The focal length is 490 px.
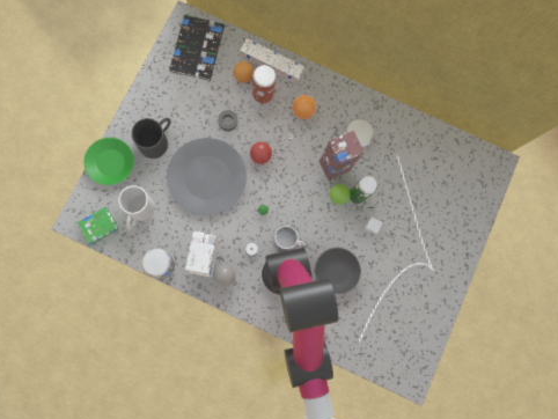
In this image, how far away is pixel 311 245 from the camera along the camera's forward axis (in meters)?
1.442

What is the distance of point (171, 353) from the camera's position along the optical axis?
2.038 metres

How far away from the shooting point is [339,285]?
1417 millimetres

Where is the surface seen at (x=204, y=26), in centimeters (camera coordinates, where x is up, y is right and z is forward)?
(56.5, -23.1, 154.0)

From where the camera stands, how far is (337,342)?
1.392 metres

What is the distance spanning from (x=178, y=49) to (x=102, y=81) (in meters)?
0.890

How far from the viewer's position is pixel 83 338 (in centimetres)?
202.5

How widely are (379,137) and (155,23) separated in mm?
1355

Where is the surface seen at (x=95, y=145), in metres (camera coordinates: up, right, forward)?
(0.187, -0.536, 1.435)

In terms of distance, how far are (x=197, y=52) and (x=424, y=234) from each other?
0.877 m

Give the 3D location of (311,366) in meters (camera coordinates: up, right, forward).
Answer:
(-0.352, 0.074, 1.097)

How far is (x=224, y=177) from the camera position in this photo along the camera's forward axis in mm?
1459

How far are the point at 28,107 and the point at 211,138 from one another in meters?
1.209

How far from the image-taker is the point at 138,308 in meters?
2.065

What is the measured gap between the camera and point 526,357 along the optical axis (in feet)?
7.033

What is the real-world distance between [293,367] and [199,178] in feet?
2.050

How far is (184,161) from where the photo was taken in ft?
4.773

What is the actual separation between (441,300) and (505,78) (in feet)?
2.067
